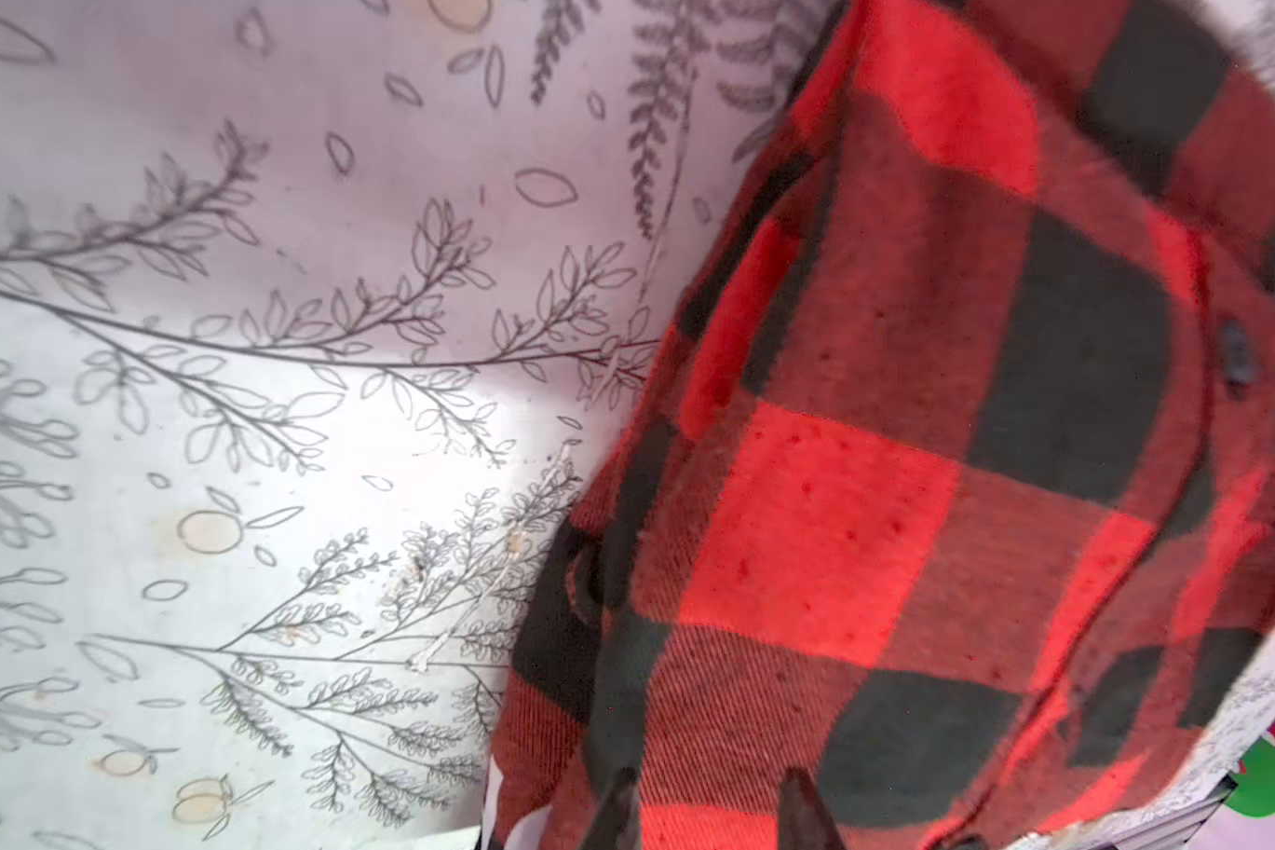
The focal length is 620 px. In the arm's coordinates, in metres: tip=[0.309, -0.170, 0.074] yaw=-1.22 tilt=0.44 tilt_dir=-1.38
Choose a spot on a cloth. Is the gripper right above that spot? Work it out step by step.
Cloth: pixel (910, 438)
Spot straight below the gripper: (675, 723)
Gap right in the image: about 0.041 m
Gap up in the image: about 0.042 m
Image right, in the arm's axes = (cos(yaw), sin(yaw)) = (cos(-1.22), sin(-1.22)) = (0.344, -0.939)
Image up, in the arm's axes = (-sin(yaw), cos(yaw)) = (0.939, 0.344)
Move = gap right * image right + gap up * image up = 0.041 * (0.344, -0.939) + 0.042 * (0.939, 0.344) = (0.054, -0.024) m
Target = tip + move = (0.309, -0.170) + (0.054, -0.024) = (0.363, -0.194) m
Distance to move = sqrt(0.054^2 + (-0.024)^2) = 0.059 m
Lined up (within 0.02 m)? 0.059 >= 0.02, so no
